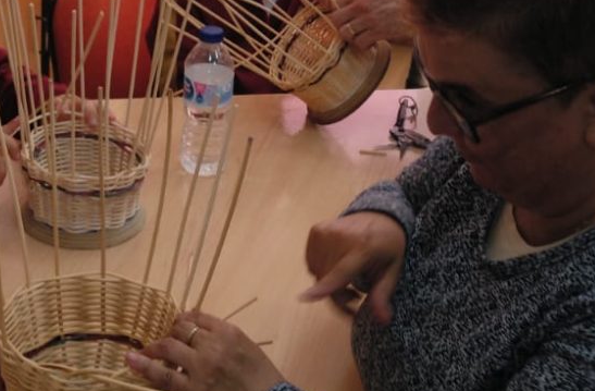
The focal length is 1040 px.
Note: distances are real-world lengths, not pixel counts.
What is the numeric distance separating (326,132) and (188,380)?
2.63 feet

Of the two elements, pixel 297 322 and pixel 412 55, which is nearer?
pixel 297 322

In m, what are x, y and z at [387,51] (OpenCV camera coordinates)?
(0.14, -0.23, 1.65)

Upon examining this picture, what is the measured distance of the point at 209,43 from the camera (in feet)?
5.32

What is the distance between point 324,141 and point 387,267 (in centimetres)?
55

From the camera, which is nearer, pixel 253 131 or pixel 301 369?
pixel 301 369

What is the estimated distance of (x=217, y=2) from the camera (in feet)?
6.81

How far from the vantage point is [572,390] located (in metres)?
0.89

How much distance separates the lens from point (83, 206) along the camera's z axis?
136 centimetres

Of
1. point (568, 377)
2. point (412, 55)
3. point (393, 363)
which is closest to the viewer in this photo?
point (568, 377)

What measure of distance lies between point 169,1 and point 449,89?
53 cm

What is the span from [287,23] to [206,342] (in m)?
0.79

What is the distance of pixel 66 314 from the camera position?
1.13m

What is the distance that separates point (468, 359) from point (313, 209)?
56cm

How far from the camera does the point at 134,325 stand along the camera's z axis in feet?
3.70

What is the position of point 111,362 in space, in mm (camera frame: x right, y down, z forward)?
(-198, 176, 1114)

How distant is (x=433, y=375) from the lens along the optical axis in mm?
1050

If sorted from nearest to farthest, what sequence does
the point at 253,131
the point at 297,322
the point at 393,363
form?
1. the point at 393,363
2. the point at 297,322
3. the point at 253,131

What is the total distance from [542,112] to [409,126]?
817 mm

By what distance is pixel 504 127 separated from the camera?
968mm

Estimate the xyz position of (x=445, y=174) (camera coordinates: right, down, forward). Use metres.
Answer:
(0.18, -0.03, 1.33)

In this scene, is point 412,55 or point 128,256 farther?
point 412,55

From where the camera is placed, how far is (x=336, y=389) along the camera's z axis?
1.22m
